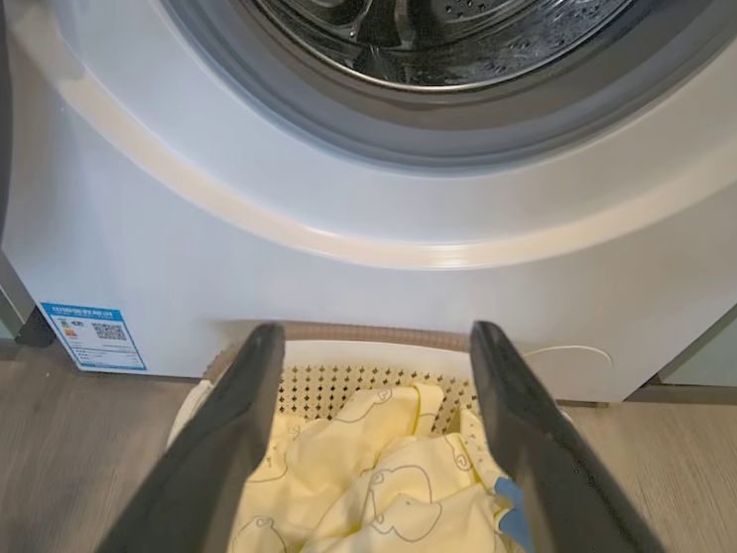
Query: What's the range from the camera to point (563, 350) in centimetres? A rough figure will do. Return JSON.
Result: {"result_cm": 45}
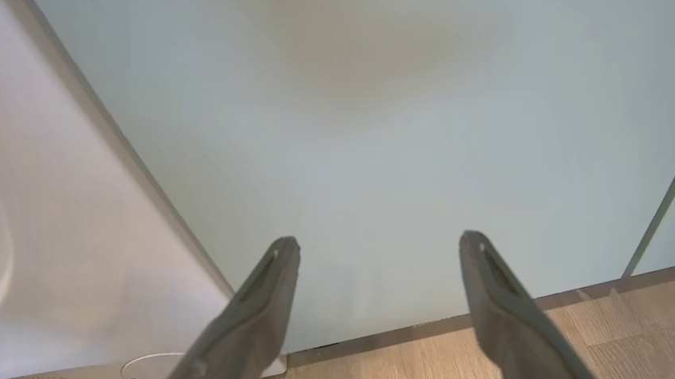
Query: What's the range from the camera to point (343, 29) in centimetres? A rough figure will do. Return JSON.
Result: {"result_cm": 20}
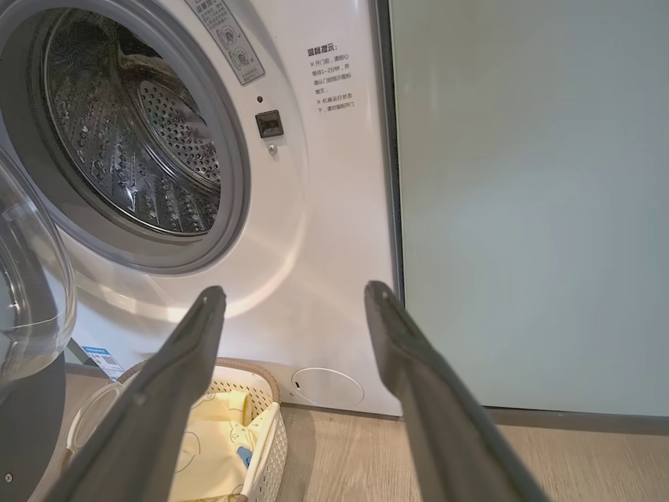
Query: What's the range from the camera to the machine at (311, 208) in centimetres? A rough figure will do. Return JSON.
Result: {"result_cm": 32}
